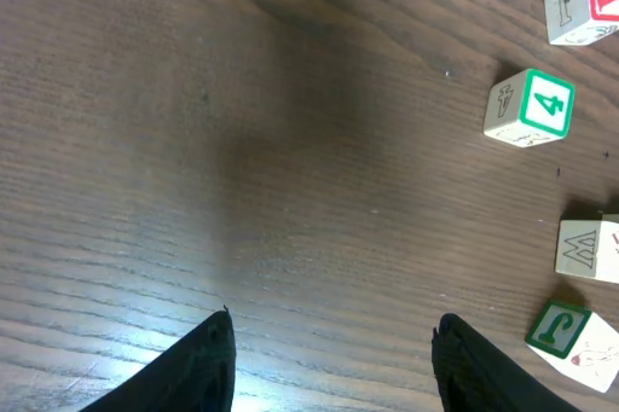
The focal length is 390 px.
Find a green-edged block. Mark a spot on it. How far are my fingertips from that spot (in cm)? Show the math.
Where the fingertips would meet: at (331, 334), depth ≈ 9.5 cm
Green-edged block: at (562, 320), depth ≈ 20.6 cm
Ahead = object depth − fingertip depth = 20.6 − 9.5 = 11.1 cm
Right of the fingertips ≈ 12.2 cm
Down from the fingertips ≈ 3.3 cm
Straight-line distance = √(ahead² + right² + down²) = √(11.1² + 12.2² + 3.3²) = 16.8 cm
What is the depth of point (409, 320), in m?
0.203
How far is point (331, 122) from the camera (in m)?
0.199
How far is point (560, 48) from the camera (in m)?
0.235
